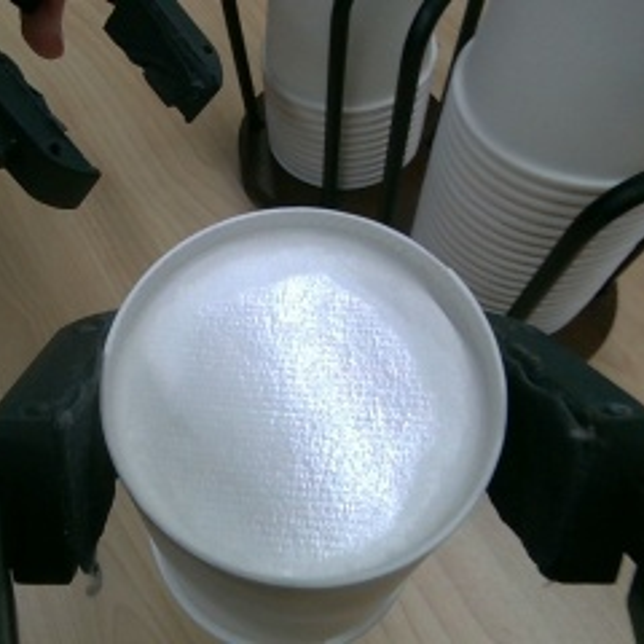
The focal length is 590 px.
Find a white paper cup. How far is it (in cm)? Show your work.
Pixel: (304, 411)
Edge pixels: (105, 425), (503, 425)
Size in the image = 503 − 105 = 398 px
Actual size ≈ 5.2 cm
Distance from the camera = focal length × actual size / size in the image = 590 × 5.2 / 398 = 7.7 cm
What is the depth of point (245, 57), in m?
0.268
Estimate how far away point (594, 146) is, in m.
0.145
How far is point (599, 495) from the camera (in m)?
0.070
